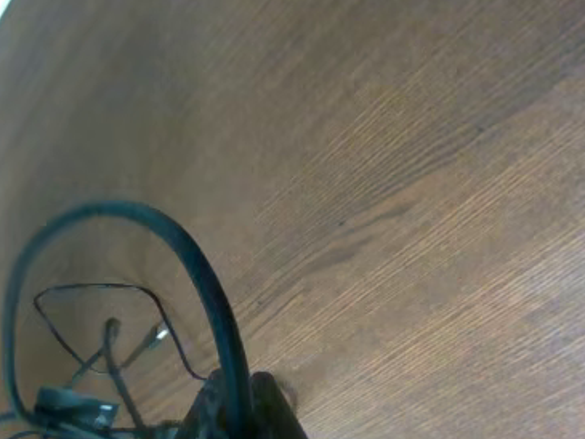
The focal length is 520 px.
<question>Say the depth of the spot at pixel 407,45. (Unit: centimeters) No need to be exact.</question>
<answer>35 centimeters</answer>
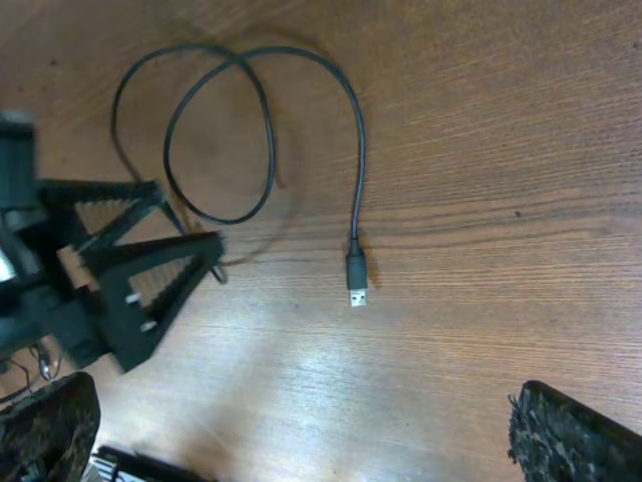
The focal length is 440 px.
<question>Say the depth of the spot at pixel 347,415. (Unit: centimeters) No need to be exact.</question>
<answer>39 centimeters</answer>
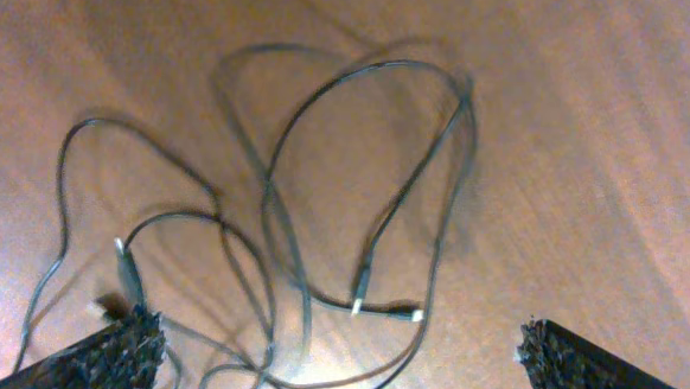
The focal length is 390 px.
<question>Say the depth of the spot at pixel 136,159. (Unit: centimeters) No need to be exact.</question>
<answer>28 centimeters</answer>
